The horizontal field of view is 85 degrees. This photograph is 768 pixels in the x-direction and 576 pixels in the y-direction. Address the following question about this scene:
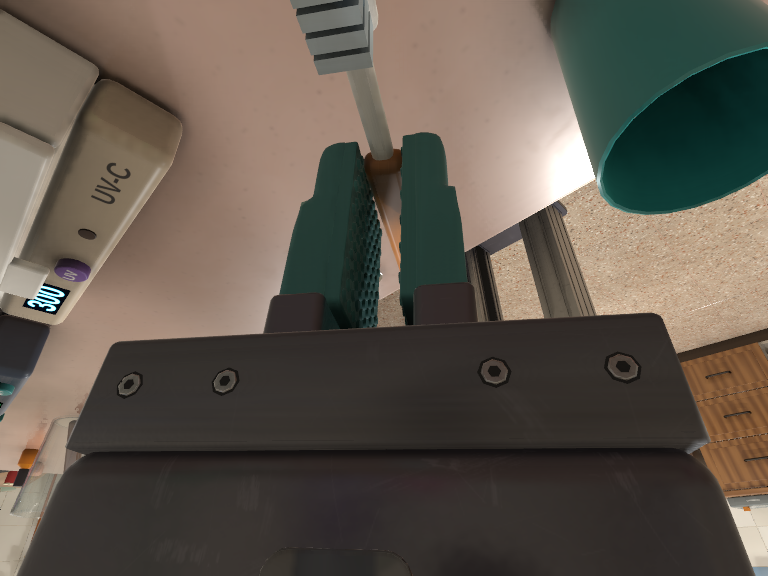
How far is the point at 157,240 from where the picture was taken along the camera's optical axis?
0.334m

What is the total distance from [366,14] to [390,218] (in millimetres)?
71

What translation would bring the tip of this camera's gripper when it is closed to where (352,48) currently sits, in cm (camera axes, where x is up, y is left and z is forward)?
(1.1, 0.7, -5.6)

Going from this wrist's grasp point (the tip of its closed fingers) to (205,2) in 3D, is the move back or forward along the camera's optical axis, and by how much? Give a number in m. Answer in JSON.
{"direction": "forward", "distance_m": 0.065}

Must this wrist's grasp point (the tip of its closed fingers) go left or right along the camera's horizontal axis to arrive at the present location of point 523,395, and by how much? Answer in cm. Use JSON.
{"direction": "right", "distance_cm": 1.8}

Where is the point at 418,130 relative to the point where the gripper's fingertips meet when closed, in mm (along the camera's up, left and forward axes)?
(66, -19, 128)

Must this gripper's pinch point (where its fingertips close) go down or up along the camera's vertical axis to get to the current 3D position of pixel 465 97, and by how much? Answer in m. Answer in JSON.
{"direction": "up", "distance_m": 0.078}

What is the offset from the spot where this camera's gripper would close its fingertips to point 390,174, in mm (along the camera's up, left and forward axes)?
(2, 0, -11)

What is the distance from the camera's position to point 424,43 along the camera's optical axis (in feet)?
0.696

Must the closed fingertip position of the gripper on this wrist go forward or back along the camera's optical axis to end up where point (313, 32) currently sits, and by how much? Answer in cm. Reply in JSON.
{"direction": "back", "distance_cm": 5.8}

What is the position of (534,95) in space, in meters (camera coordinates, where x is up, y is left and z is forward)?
(0.109, -0.086, 0.239)

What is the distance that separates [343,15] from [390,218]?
7.6 centimetres

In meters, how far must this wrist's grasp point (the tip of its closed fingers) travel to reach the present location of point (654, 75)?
0.091

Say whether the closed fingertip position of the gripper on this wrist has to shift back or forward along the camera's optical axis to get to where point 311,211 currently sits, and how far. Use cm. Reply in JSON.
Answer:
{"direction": "back", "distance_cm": 2.8}

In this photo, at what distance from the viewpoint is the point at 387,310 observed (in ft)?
7.057

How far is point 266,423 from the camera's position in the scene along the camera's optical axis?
0.210ft

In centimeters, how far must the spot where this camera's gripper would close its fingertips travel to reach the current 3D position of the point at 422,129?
14.5

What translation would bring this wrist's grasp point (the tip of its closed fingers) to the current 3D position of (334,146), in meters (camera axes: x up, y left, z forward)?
(0.008, 0.015, -0.015)

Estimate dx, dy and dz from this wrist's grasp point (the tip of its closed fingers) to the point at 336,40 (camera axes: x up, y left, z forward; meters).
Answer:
(0.012, 0.010, -0.058)
